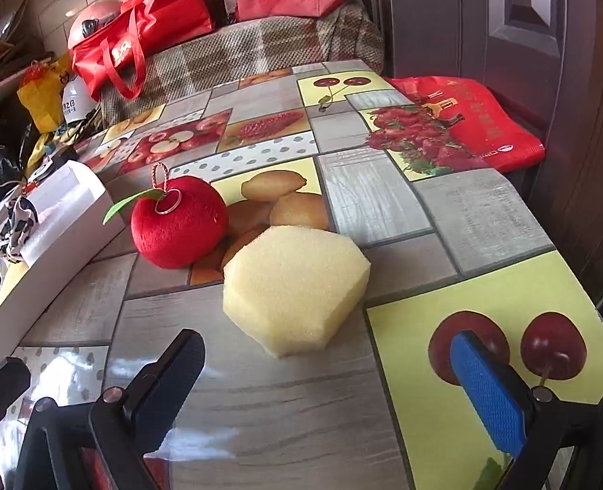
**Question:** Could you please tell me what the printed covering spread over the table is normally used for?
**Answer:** It is normally used to protect and decorate a table.

**Question:** For my depth test, please say which of the pale yellow foam block seen at column 295, row 285 and the red plush apple seen at column 180, row 228 is the farther object. Answer in JSON.
**Answer:** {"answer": "red plush apple"}

**Question:** Along the viewing direction, how far away is the glossy fruit-print tablecloth seen at column 253, row 423 (m)? Answer in JSON.
**Answer:** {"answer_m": 0.111}

**Question:** Which is closest to the camera between the spot at column 223, row 319 and the spot at column 104, row 242? Answer in JSON.
**Answer:** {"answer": "spot at column 223, row 319"}

**Question:** Tell me how far it is between the glossy fruit-print tablecloth seen at column 253, row 423 and the pale yellow foam block seen at column 295, row 285. Give it in m. Answer in JSON.
**Answer:** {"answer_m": 0.066}

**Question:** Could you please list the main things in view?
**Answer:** A red plush apple, a pale yellow block, a fruit-print tablecloth, a white box, red bags, a plaid cloth and gripper jaws.

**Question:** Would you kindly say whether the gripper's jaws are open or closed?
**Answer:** The gripper's jaws are open.

